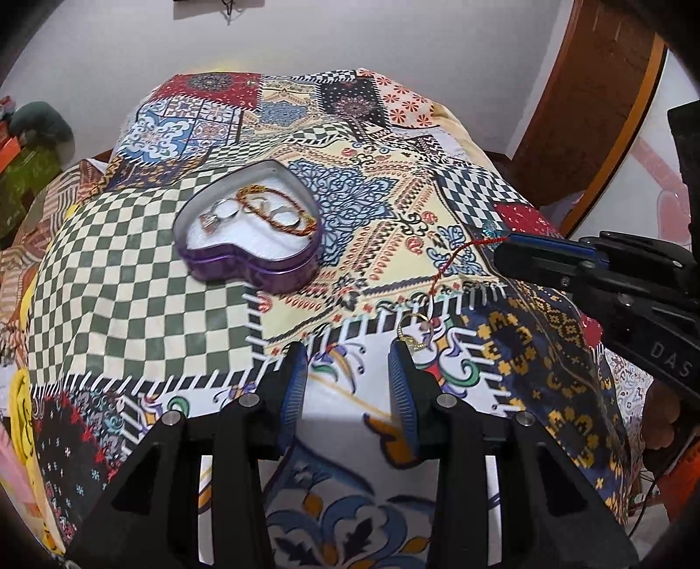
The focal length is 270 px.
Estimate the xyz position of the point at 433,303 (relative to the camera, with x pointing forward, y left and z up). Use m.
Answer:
(0.147, -0.047, -0.012)

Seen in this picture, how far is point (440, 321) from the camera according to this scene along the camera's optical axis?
0.142 meters

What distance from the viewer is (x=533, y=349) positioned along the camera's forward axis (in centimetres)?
13.4

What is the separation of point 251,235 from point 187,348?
0.265 ft

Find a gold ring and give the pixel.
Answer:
(414, 326)

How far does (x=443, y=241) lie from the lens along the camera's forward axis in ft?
0.614

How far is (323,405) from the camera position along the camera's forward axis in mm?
108

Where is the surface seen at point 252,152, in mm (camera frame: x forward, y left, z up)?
(299, 126, 166)

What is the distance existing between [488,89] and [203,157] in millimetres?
1886

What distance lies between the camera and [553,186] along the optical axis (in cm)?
138.1

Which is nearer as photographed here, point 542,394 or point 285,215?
point 542,394

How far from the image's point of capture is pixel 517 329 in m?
0.142

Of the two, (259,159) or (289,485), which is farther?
(259,159)

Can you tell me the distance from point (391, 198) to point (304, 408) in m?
0.161

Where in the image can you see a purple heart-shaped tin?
(254,263)

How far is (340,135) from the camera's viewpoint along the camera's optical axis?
29.7 cm

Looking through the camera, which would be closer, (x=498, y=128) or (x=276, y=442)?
(x=276, y=442)

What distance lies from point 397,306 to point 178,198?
7.84 inches

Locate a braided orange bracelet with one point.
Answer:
(280, 210)

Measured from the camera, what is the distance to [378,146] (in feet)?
0.923

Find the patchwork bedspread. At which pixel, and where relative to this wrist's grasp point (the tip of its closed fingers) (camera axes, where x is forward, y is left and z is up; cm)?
(131, 280), offset (1.8, 16.0, 3.6)
